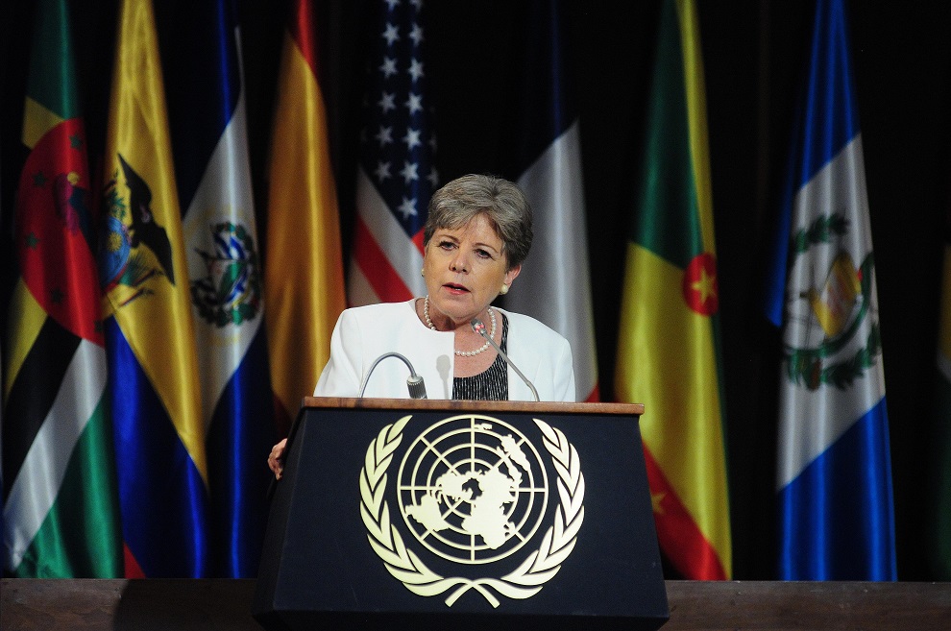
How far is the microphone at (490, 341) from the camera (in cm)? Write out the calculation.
Edges: (472, 320), (539, 401)
True size parallel to the image plane ≈ 16.8 cm
Size in the image = sqrt((539 - 472)^2 + (401 - 320)^2) = 105 px
Focal length ≈ 7810 px
Depth = focal length * true size / size in the image = 7810 * 16.8 / 105 = 1249.6 cm
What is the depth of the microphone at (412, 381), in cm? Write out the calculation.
Edges: (358, 395), (426, 395)
True size parallel to the image plane ≈ 11.0 cm
Size in the image = 426 - 358 = 68 px
Depth = focal length * true size / size in the image = 7810 * 11.0 / 68 = 1263.4 cm
